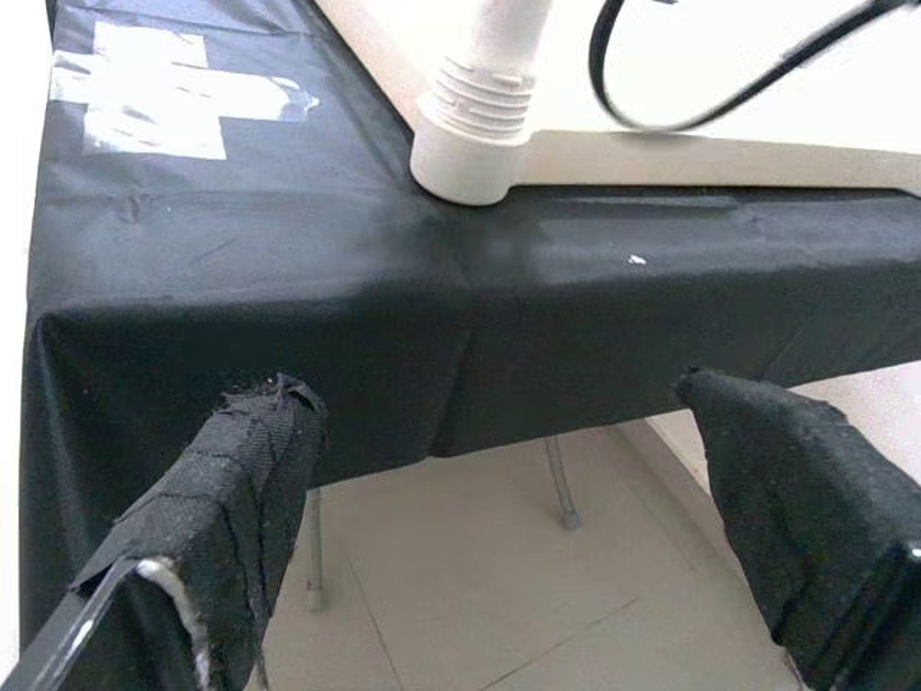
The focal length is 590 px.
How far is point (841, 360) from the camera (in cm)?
42.9
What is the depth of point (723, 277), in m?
0.31
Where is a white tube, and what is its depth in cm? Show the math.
Pixel: (471, 133)
Edges: (431, 90), (529, 105)
Apparent size = √((529 - 431)² + (105 - 90)²) = 99 px
Physical size ≈ 4.4 cm
Distance = focal length × physical size / apparent size = 590 × 4.4 / 99 = 26.2 cm
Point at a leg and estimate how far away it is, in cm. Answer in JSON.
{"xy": [570, 518], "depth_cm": 97.8}
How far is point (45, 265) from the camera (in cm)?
19.0
